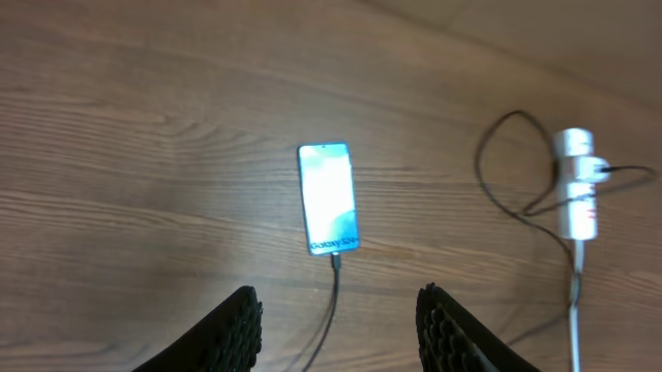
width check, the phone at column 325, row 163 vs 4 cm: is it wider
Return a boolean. true
